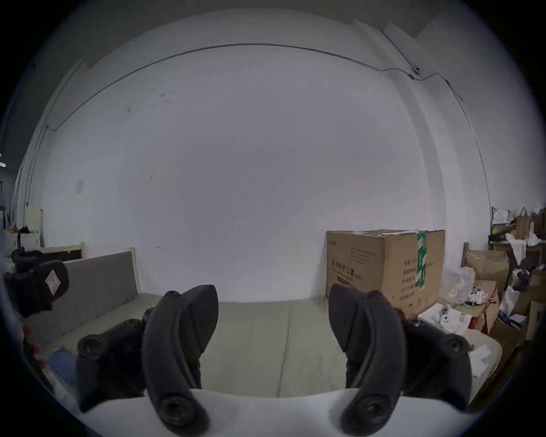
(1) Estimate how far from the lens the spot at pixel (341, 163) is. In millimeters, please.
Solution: 1151
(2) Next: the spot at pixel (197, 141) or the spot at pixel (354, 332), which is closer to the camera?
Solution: spot at pixel (354, 332)
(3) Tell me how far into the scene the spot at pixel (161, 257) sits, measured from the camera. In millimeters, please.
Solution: 1005
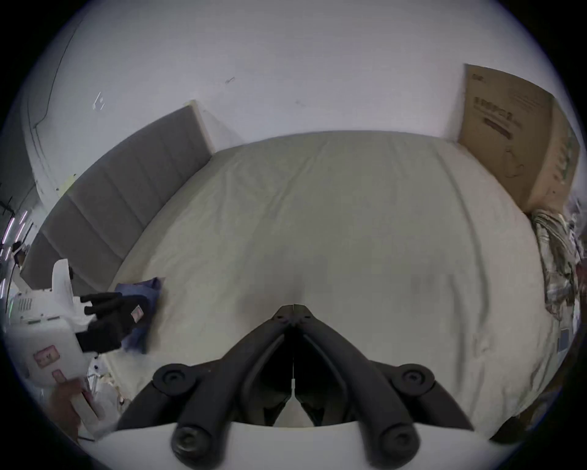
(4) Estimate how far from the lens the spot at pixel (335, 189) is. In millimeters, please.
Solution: 429
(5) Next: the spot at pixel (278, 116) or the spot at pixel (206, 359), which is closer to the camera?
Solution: spot at pixel (206, 359)
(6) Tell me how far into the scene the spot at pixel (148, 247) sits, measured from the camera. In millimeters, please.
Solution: 444
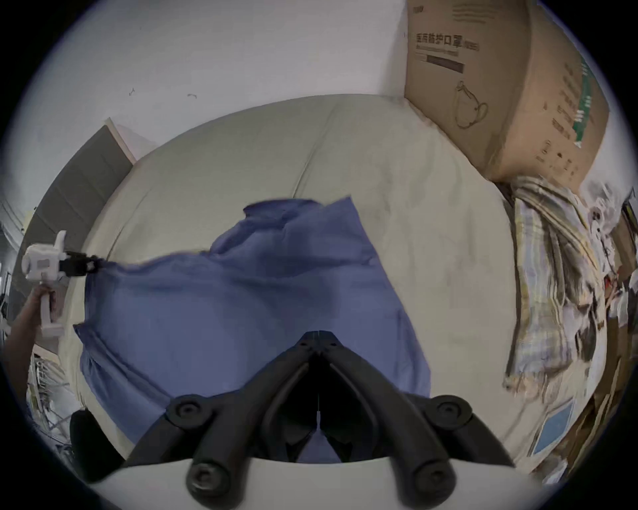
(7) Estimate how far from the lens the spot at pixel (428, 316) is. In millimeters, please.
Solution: 172
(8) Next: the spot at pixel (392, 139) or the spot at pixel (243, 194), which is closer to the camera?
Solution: spot at pixel (243, 194)
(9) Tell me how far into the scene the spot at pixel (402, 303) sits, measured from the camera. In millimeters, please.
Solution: 182
